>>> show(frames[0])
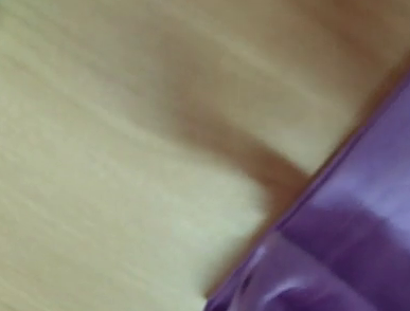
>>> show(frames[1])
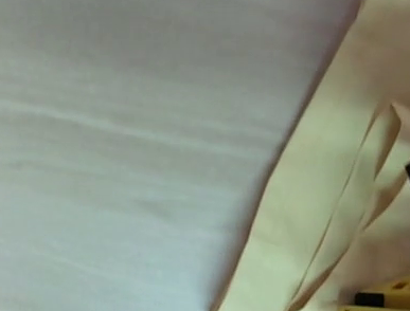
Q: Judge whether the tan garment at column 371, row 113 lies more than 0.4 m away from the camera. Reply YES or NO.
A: NO.
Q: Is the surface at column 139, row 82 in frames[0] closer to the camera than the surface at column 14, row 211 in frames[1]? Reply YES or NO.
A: YES.
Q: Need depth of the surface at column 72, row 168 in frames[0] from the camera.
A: 0.125 m.
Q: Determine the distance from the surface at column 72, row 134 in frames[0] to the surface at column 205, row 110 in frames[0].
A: 0.039 m.
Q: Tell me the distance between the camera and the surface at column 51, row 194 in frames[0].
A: 0.132 m.
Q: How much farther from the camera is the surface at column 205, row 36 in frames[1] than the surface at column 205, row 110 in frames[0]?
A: 0.138 m.
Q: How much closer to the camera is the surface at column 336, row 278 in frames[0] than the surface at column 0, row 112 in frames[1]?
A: 0.129 m.
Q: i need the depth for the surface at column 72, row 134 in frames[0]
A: 0.120 m.
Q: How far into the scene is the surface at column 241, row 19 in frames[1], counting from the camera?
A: 0.248 m.
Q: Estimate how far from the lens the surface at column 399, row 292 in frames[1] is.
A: 0.206 m.
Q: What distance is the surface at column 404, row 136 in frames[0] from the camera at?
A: 0.103 m.
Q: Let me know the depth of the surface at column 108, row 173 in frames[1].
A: 0.248 m.
